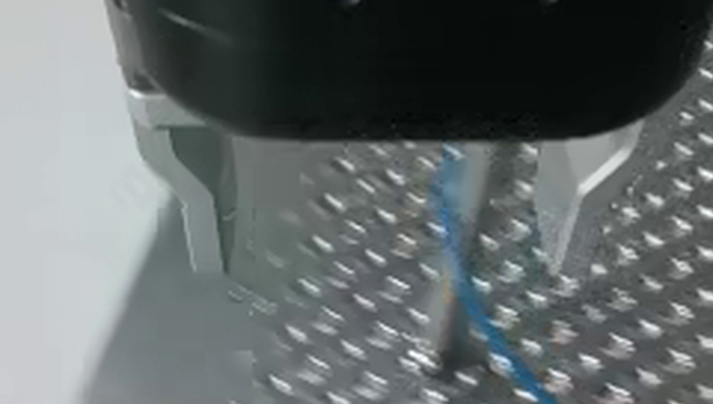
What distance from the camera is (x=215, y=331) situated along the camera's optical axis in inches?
12.39

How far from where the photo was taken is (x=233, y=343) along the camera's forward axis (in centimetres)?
31.3

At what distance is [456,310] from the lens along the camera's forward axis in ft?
0.944

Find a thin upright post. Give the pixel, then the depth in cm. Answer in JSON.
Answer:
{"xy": [461, 242], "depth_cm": 25.9}

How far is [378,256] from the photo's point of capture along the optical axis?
339mm

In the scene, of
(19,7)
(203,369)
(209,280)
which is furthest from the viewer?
(19,7)

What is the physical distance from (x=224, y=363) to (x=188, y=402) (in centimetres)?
1.8

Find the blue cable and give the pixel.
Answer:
[491,343]

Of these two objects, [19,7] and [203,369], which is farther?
[19,7]

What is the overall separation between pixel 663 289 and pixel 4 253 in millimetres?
244

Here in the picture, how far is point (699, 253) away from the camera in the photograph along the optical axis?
1.156 ft

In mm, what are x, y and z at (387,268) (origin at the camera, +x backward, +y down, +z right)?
(-336, 25, 12)

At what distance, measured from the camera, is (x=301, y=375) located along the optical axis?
30.7cm

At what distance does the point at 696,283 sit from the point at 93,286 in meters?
0.222

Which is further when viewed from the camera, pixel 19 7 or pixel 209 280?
pixel 19 7

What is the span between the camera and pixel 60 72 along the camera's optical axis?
387 millimetres

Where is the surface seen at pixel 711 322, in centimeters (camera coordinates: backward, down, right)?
(-33.2, 4.4, 12.8)

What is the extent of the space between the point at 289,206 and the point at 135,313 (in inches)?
2.85

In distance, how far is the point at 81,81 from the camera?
0.384 m
